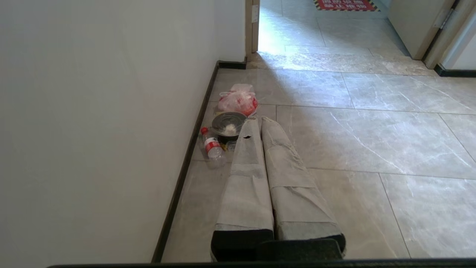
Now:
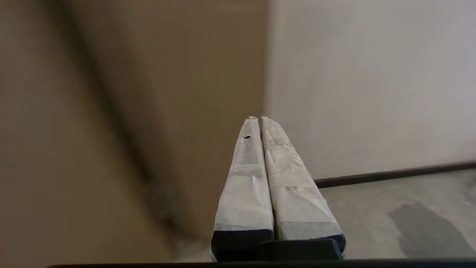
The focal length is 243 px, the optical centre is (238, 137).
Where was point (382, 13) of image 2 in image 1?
out of view
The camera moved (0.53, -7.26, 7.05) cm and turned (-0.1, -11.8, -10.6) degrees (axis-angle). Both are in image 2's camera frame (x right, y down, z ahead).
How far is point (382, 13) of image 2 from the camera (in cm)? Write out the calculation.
In image 1: out of view, so can't triangulate
Depth by eye ≈ 49.3 cm
